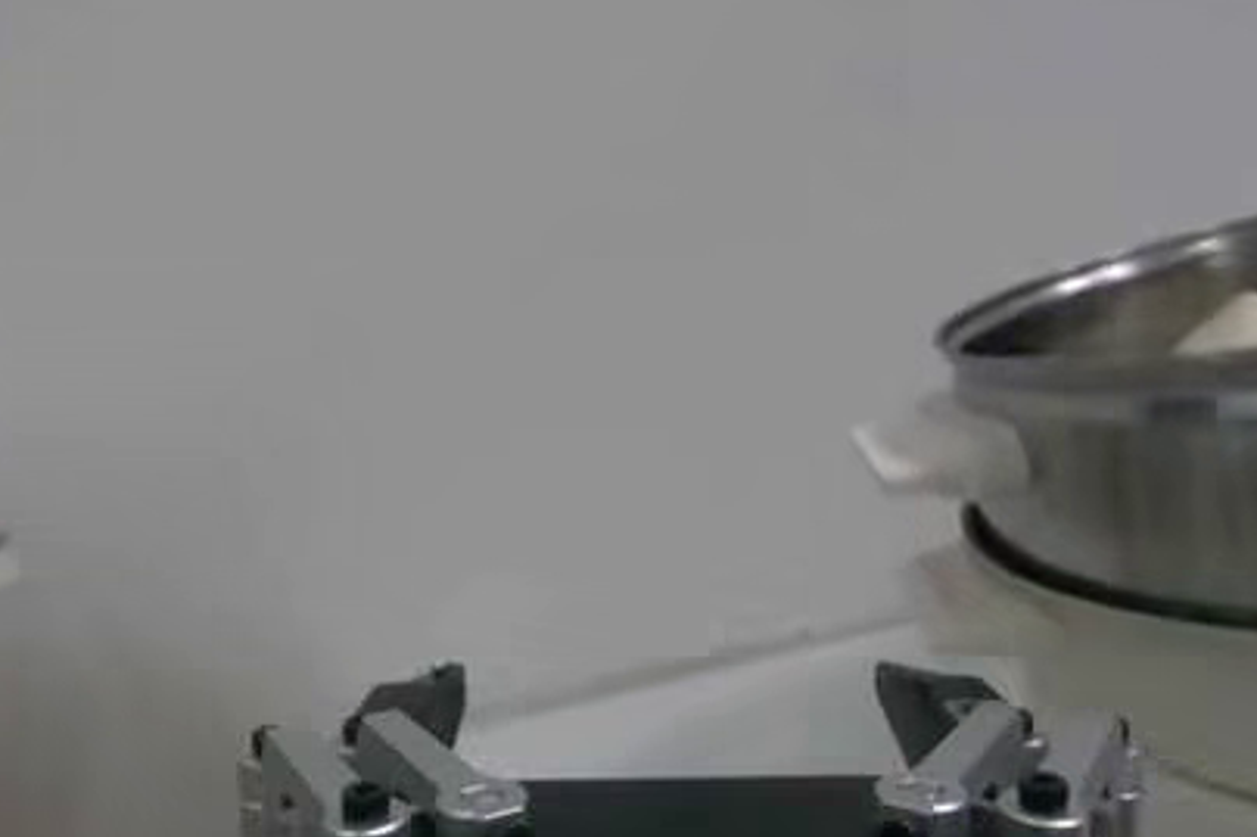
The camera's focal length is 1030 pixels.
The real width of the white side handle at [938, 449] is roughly 4.3 cm.
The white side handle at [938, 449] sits 32.6 cm from the camera.
